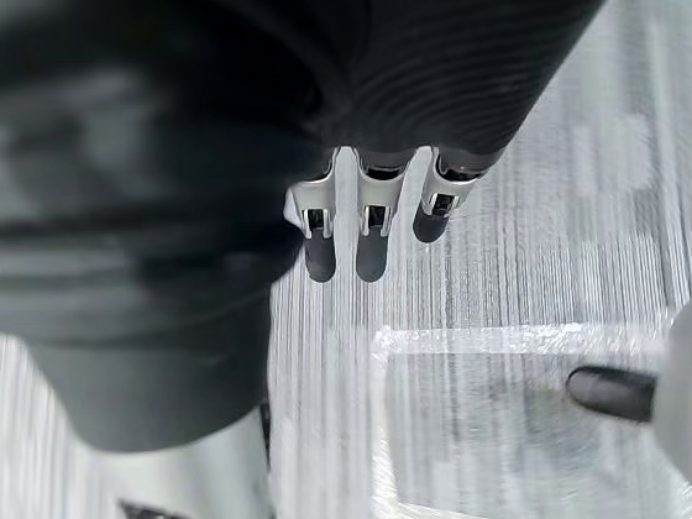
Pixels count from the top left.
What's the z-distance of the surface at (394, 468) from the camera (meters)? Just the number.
0.571

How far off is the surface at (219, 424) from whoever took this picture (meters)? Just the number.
0.074

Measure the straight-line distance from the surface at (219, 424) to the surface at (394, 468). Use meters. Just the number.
0.590

